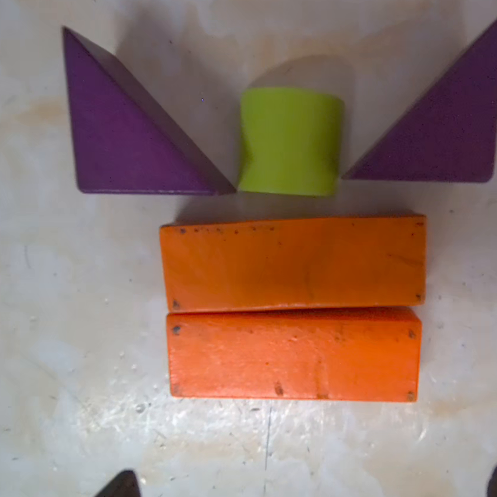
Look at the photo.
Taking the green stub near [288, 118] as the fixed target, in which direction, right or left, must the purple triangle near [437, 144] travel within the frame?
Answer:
left
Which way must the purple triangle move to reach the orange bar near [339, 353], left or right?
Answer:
left
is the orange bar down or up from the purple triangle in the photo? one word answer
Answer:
down
